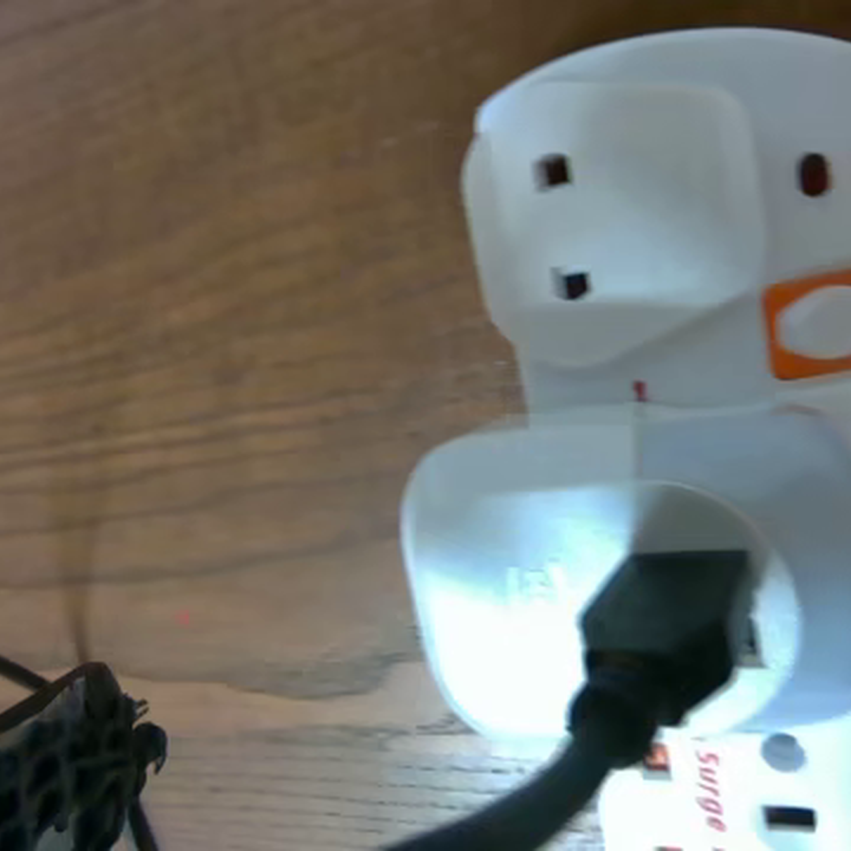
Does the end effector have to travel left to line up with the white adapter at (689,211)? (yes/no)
No
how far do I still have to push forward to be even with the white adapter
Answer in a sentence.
Moving straight along its axis, the tool tip reaches the level of the white adapter after 5.1 centimetres.
